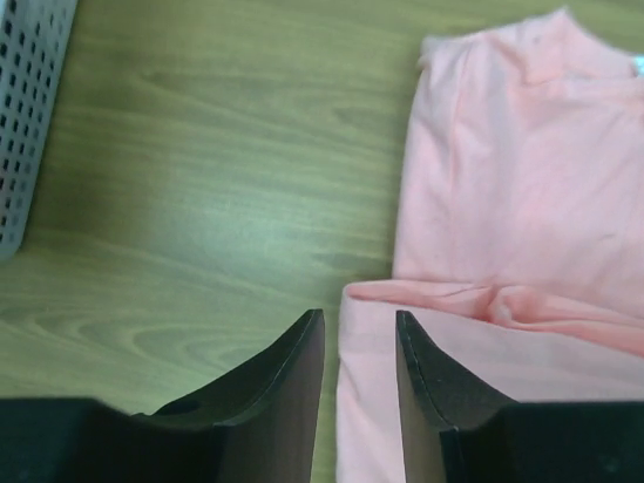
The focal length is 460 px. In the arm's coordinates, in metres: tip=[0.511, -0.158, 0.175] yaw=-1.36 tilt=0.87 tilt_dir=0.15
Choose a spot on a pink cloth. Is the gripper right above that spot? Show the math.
Pink cloth: pixel (577, 188)
Where the gripper would land: (353, 292)
Error right in the picture ≈ 0.148 m
Error up in the picture ≈ 0.067 m
Picture right, in the arm's axes = (cos(yaw), sin(yaw)) = (cos(-1.36), sin(-1.36)) = (0.209, -0.978)
Picture up, in the arm's axes = (-sin(yaw), cos(yaw)) = (0.978, 0.209)
Move = error right × picture right + error up × picture up = 0.148 × (0.209, -0.978) + 0.067 × (0.978, 0.209) = (0.096, -0.131) m
New position = tip + move = (0.511, -0.158) + (0.096, -0.131) = (0.607, -0.289) m
Length of the move = √(0.096² + (-0.131)²) = 0.162 m
Lined up (within 0.02 m)? 0.162 ≥ 0.02, so no
